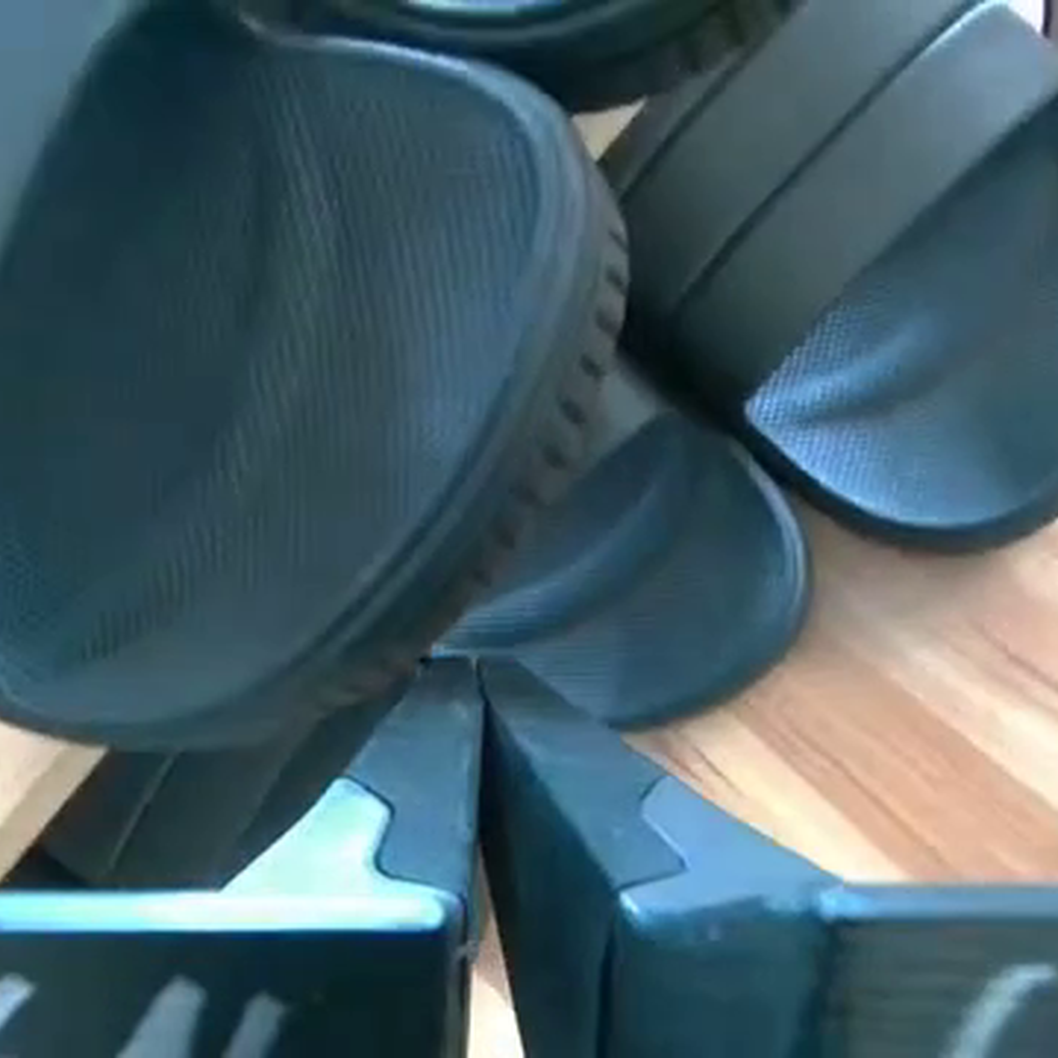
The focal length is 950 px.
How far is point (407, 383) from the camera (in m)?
0.10
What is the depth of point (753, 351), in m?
0.21
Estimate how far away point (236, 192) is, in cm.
10.8
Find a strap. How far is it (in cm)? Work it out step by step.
Location: (991, 74)
Edge pixels: (820, 155), (897, 236)
Span in pixels = sqrt((897 - 820)^2 + (236 - 155)^2) = 112 px
Physical span ≈ 2.3 cm
Distance = focal length * physical span / span in pixels = 950 * 2.3 / 112 = 19.5 cm
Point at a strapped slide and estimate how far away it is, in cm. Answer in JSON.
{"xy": [906, 298], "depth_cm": 22.4}
